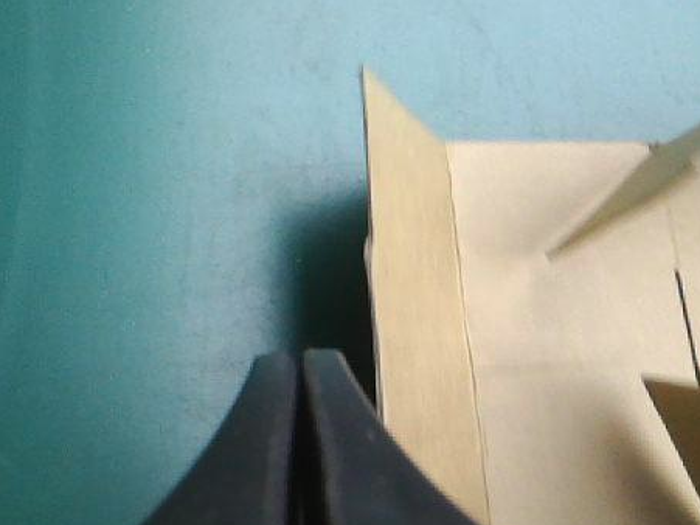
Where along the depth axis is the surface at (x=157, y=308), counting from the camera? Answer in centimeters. Around 30.6 centimeters.
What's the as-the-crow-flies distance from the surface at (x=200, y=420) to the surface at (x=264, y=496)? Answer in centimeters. About 23.2 centimeters apart.
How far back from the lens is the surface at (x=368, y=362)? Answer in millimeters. That's 326 millimeters.
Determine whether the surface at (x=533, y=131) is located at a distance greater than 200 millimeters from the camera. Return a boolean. true
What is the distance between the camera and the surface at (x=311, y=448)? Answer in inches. Roughly 3.8 inches from the viewpoint.
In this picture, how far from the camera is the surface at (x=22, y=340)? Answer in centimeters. Somewhere near 28.8 centimeters.
